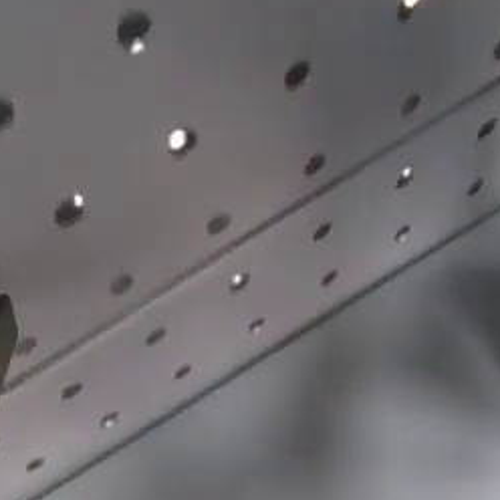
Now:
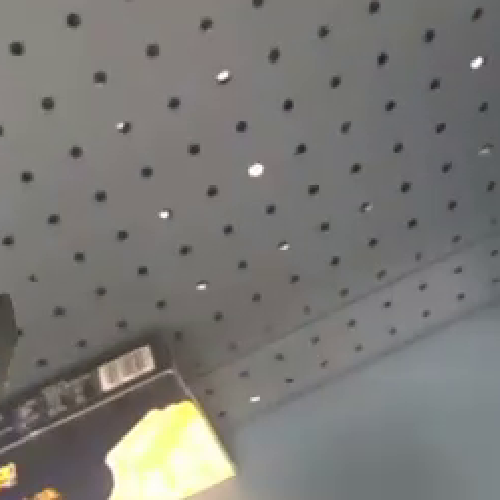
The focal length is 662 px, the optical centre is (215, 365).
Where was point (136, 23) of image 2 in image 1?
out of view
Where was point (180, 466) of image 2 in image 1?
out of view
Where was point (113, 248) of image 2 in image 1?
out of view
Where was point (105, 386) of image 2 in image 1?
out of view
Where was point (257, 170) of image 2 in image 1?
out of view
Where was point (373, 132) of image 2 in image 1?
out of view
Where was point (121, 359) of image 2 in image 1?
out of view
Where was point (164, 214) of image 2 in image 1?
out of view
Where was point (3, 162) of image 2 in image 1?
out of view
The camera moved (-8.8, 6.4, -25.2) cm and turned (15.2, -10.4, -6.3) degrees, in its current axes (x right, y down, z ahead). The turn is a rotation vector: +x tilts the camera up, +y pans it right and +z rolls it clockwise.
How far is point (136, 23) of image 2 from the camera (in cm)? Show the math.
Same point in image 1: out of view, so can't triangulate
Estimated depth ≈ 28.6 cm
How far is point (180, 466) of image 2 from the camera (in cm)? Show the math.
Same point in image 1: out of view, so can't triangulate
Estimated depth ≈ 40.7 cm
